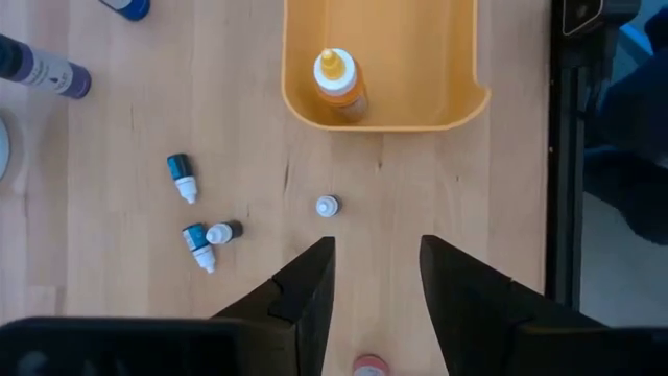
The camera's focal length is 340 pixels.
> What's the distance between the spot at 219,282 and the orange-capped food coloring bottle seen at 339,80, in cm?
About 23.0 centimeters.
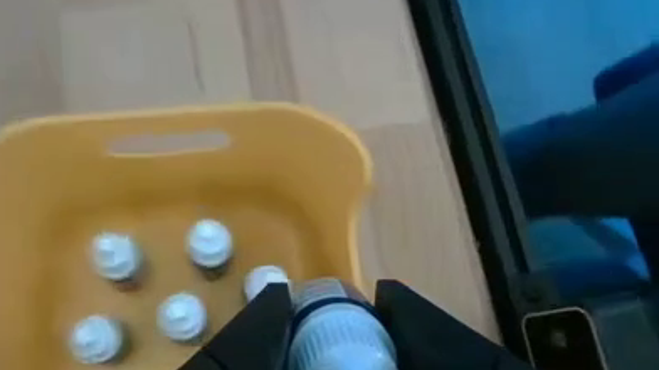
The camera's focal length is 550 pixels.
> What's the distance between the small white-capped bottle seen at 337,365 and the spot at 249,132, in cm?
About 13.8 centimeters.
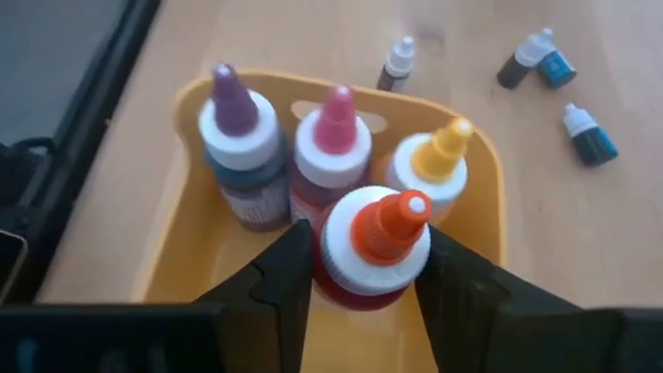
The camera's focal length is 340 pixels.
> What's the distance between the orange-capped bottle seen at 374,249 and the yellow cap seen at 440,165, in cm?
About 4.3 centimeters.
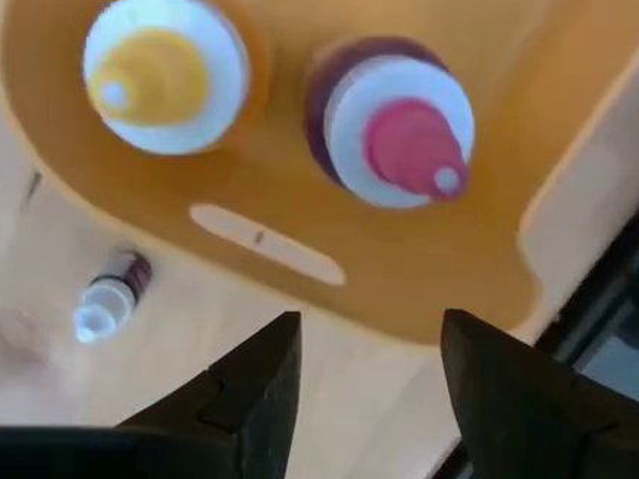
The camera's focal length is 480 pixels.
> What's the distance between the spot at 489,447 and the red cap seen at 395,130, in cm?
About 6.1 centimeters.
